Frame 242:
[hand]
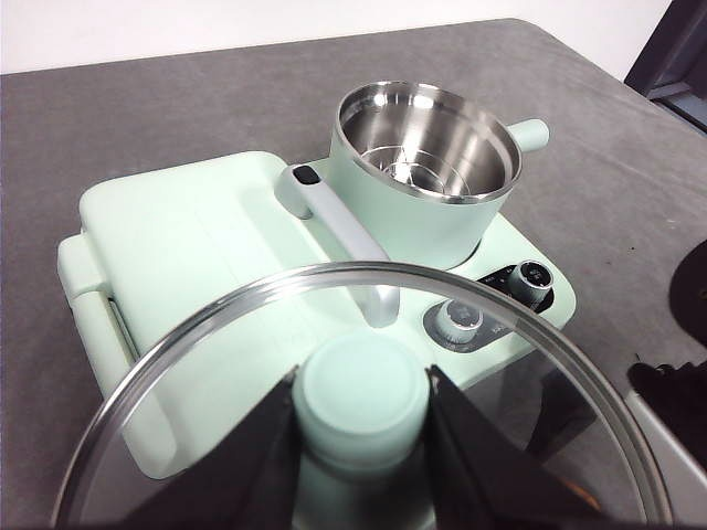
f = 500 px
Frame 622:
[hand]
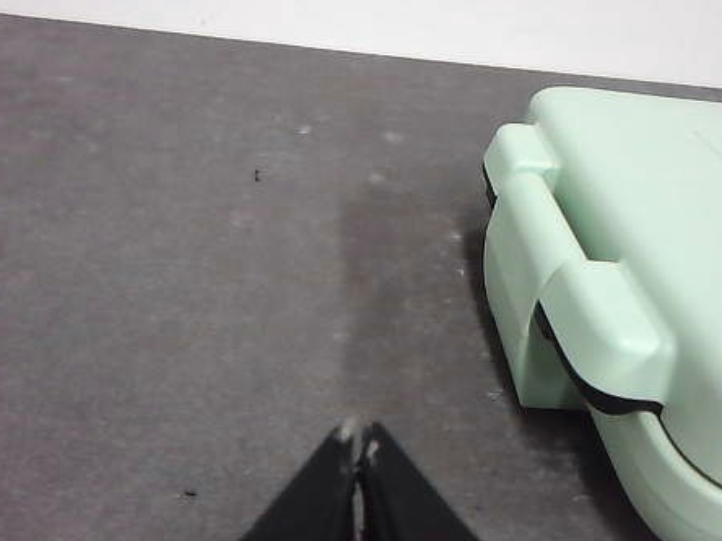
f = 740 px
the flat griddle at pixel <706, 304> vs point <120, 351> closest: flat griddle at pixel <706, 304>
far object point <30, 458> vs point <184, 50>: point <184, 50>
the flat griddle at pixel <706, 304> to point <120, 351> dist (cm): 22.1
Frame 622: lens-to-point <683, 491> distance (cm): 21.4
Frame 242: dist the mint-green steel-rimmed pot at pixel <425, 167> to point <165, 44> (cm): 41.6
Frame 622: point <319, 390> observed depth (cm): 30.2
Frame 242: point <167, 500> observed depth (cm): 7.2
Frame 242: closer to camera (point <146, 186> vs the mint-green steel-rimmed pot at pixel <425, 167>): point <146, 186>
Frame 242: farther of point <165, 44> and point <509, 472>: point <165, 44>
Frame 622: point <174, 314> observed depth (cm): 33.1
